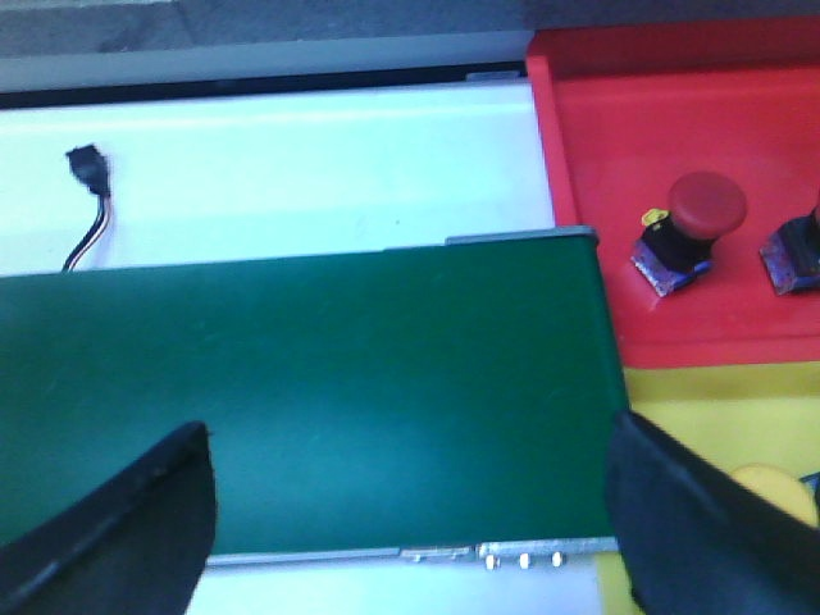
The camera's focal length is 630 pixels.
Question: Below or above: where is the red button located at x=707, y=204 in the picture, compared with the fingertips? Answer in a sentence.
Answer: The red button located at x=707, y=204 appears above the fingertips in the picture.

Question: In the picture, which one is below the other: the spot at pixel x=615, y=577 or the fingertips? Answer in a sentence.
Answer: In the picture, the spot at pixel x=615, y=577 is below the fingertips.

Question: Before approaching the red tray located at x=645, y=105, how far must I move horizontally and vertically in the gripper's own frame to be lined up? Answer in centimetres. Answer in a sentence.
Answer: In the gripper's own frame, pointing the fingers straight at the red tray located at x=645, y=105 calls for a shift of 15.8 cm right and 3.8 cm up.

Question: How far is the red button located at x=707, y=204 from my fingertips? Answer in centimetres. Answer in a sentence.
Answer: The distance separating the red button located at x=707, y=204 from the fingertips is 26.3 cm.

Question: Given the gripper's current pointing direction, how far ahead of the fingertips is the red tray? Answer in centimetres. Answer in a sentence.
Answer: Projected onto the approach axis, the distance from the fingertips to the red tray comes to 35.5 cm.

